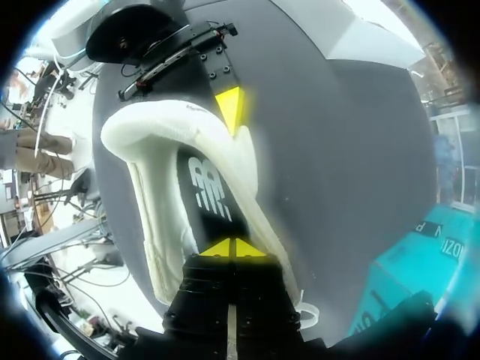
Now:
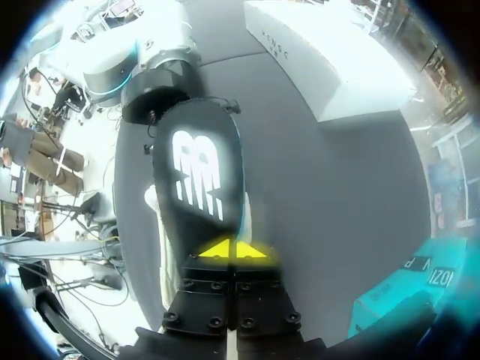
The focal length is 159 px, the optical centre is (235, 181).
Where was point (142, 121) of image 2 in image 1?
[114, 59]
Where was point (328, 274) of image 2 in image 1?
[346, 233]
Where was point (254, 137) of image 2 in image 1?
[253, 69]
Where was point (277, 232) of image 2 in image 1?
[289, 182]
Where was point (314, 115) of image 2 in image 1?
[322, 52]
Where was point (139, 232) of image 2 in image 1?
[123, 200]
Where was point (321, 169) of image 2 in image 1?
[335, 109]
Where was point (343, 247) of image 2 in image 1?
[361, 203]
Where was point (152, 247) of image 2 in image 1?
[138, 215]
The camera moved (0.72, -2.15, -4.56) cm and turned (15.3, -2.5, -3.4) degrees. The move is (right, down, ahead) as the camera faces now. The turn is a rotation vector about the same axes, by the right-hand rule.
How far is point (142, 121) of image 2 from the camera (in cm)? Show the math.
Same point in image 1: (114, 59)
Lens distortion: too large to triangulate
Depth ≈ 14.6 cm
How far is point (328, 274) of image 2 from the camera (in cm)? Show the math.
Same point in image 1: (346, 233)
Lens distortion: too large to triangulate
Depth ≈ 17.6 cm
